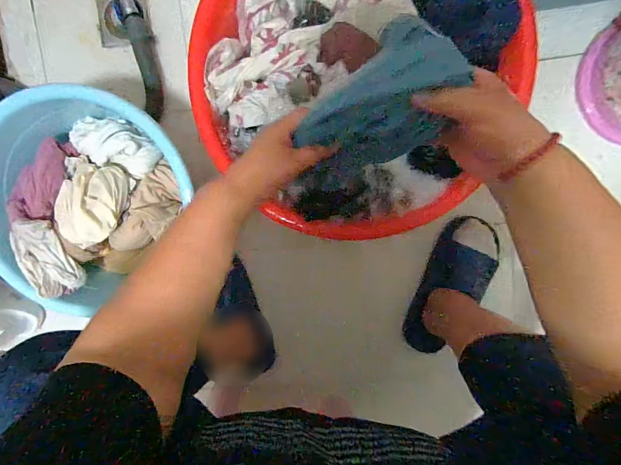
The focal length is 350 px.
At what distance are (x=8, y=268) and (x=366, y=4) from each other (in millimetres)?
750

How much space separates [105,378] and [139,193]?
401 millimetres

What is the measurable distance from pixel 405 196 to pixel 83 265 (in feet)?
1.86

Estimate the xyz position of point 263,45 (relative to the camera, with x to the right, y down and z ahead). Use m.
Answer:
(-0.074, -0.286, 0.529)

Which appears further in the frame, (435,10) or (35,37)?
(35,37)

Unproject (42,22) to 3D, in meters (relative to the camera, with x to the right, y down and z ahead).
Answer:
(-0.551, -0.432, 0.664)

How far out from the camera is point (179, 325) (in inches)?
12.63

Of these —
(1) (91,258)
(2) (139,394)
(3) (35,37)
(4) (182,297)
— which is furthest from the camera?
(3) (35,37)

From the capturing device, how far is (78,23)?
0.69m

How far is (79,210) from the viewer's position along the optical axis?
1.758 feet

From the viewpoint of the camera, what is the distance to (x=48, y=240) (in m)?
0.55

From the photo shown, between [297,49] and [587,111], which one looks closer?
[297,49]

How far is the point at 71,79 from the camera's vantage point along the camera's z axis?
2.341 ft

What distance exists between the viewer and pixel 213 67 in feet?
1.78

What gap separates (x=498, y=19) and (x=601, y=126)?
0.36 m

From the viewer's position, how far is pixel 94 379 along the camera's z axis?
0.25 m

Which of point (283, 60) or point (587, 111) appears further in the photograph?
point (587, 111)

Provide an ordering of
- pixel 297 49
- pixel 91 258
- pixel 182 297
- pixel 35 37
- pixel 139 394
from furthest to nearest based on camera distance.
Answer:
pixel 35 37
pixel 91 258
pixel 297 49
pixel 182 297
pixel 139 394

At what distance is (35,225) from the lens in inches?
21.63

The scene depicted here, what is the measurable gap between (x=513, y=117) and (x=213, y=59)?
436mm

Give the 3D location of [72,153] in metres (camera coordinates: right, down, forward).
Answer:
(-0.438, -0.145, 0.598)

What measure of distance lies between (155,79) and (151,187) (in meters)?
0.24

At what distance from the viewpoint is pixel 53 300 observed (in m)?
0.56
